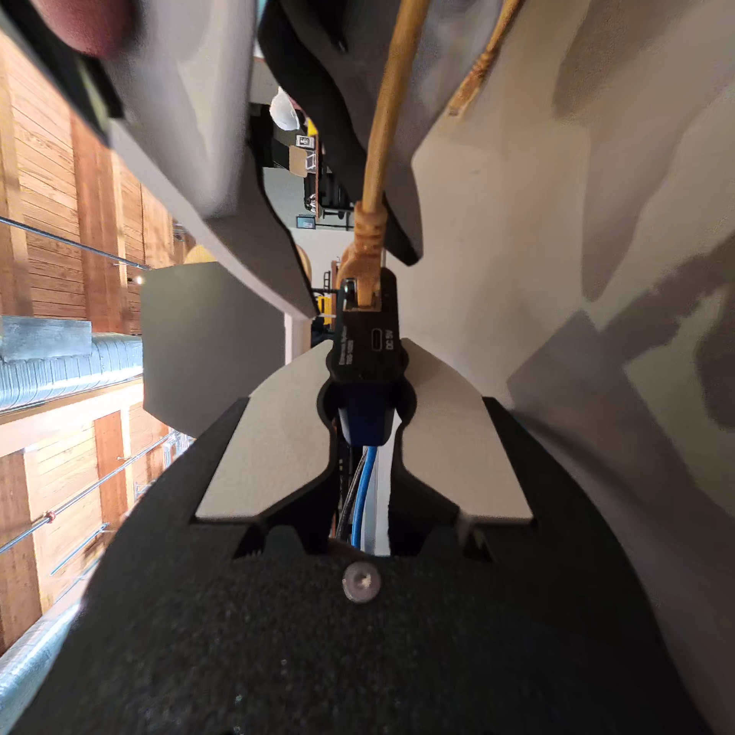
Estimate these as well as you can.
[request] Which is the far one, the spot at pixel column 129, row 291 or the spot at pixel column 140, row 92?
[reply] spot at pixel column 129, row 291
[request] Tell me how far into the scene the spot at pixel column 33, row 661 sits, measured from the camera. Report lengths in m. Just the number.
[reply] 2.30
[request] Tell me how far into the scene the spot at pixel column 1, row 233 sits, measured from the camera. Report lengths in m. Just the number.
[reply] 2.31
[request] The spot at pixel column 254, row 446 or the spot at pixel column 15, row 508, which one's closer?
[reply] spot at pixel column 254, row 446
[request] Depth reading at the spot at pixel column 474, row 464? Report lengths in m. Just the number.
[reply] 0.07
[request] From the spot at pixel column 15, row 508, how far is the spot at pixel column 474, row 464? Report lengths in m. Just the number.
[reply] 4.01
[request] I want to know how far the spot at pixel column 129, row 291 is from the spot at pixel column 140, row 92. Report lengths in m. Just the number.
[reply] 5.39
